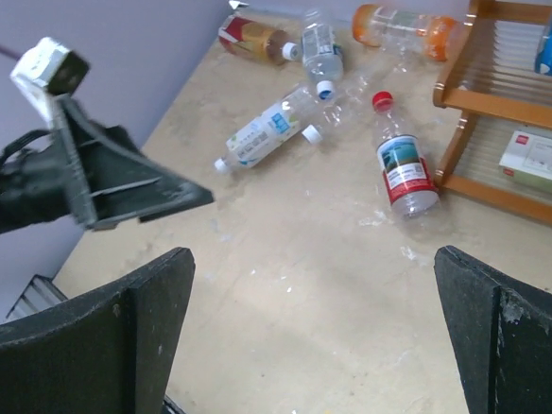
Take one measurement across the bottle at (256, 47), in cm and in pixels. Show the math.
True size ≈ 6.7 cm
Edge pixels: (253, 60), (264, 25)
Apparent size = √((264 - 253)² + (60 - 25)²) = 37 px
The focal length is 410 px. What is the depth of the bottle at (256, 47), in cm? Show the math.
Depth = focal length · true size / apparent size = 410 · 6.7 / 37 = 74.2 cm
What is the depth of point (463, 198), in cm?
55.9
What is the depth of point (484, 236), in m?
0.53
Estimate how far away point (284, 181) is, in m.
0.69
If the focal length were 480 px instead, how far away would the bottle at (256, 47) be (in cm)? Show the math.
Depth = focal length · true size / apparent size = 480 · 6.7 / 37 = 86.9 cm
